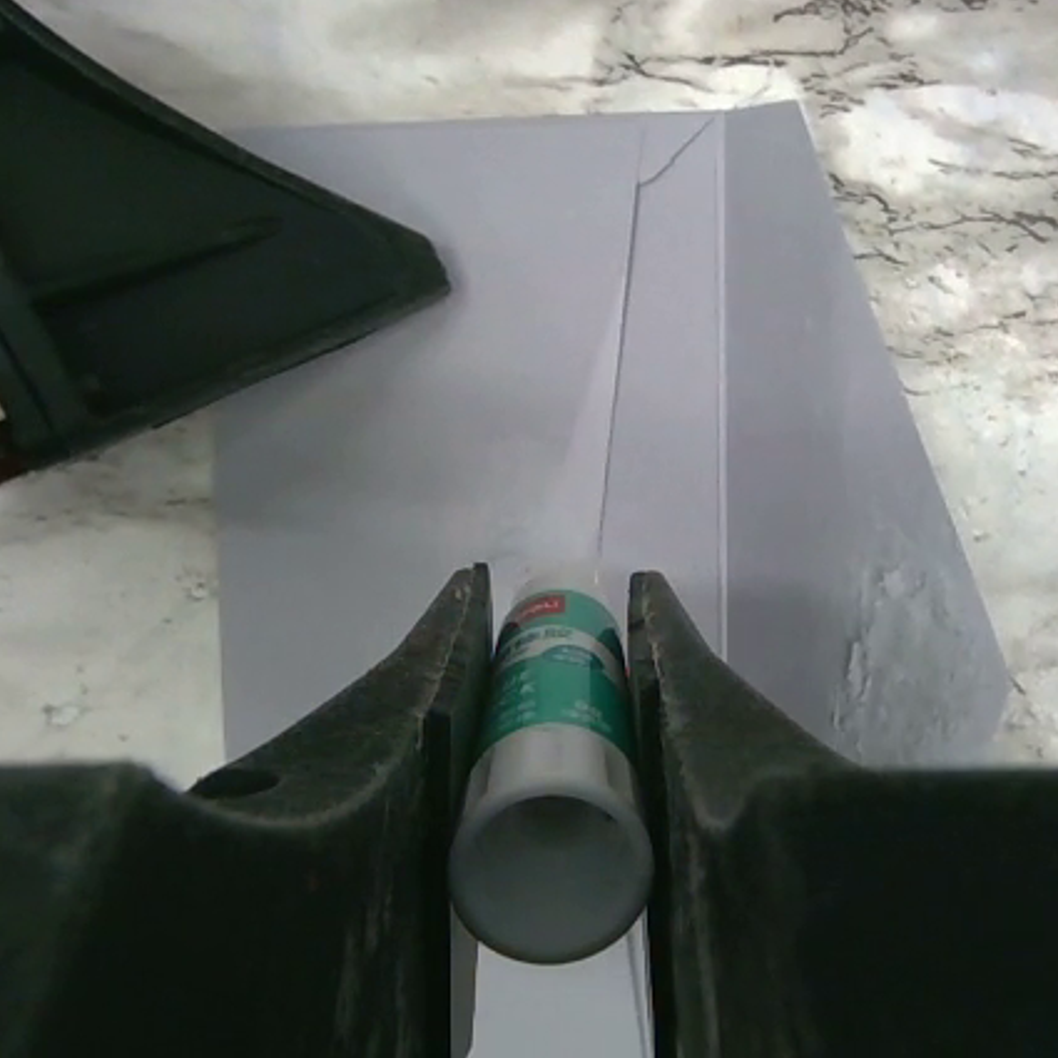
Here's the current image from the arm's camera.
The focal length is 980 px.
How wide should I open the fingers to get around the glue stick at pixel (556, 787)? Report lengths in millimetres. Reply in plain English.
A grasp on the glue stick at pixel (556, 787) requires a jaw opening of about 18 mm.
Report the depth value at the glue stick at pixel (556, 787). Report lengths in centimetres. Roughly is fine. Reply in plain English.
From the viewpoint of this photo, the glue stick at pixel (556, 787) is 9 cm away.
